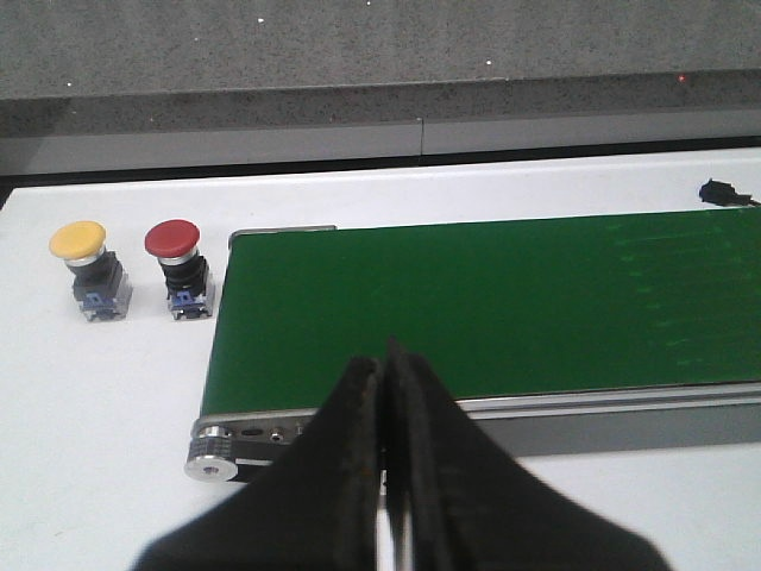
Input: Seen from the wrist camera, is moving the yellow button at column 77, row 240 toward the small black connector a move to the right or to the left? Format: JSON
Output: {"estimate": "right"}
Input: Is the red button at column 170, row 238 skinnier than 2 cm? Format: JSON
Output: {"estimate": false}
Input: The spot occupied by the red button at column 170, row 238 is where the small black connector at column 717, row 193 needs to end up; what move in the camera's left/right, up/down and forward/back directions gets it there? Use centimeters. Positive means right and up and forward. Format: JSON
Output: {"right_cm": -46.8, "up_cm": -4.7, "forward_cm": -12.7}
